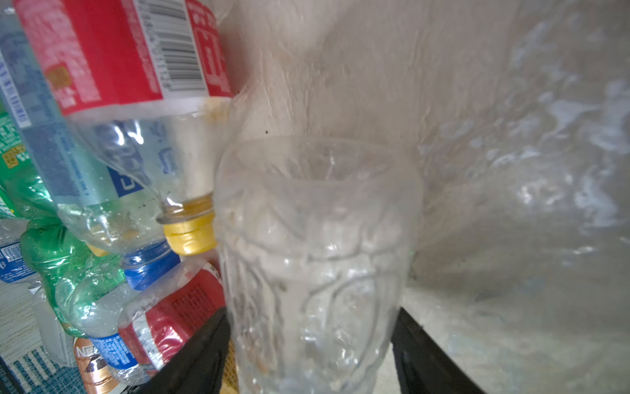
- What distance is the spot at pixel 128,126 from the camera at?
[A] 3 inches [B] 2 inches [C] 6 inches
- [A] 3 inches
- what is distance between the spot at pixel 477,243 and the spot at pixel 193,55
[A] 5 inches [B] 50 inches [C] 11 inches [D] 23 inches
- [A] 5 inches
- Order the spot at pixel 487,381 and the spot at pixel 461,137 by distance to the camera: which is closest?
[A] the spot at pixel 487,381 [B] the spot at pixel 461,137
- [B] the spot at pixel 461,137
- Camera-to-spot at pixel 193,55 range?
[A] 3 inches [B] 2 inches
- [A] 3 inches
- What's the range from the camera to the spot at pixel 484,230? Roughly is fine.
- 3 inches
- From the camera, how far is the spot at pixel 477,243?
[A] 3 inches [B] 2 inches
- [A] 3 inches
- Is the spot at pixel 49,41 at less than 1 inch from the camera?
[A] No [B] Yes
- [A] No
